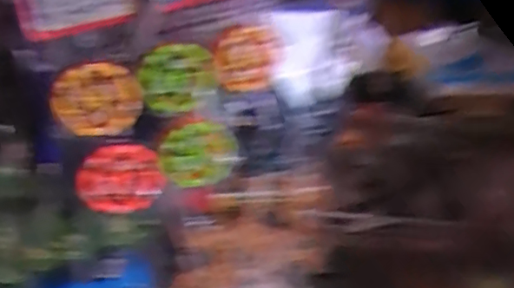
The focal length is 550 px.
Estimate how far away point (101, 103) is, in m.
0.315
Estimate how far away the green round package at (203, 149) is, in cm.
35.5
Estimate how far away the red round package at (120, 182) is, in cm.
33.5
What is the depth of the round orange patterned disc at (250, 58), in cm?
36.0
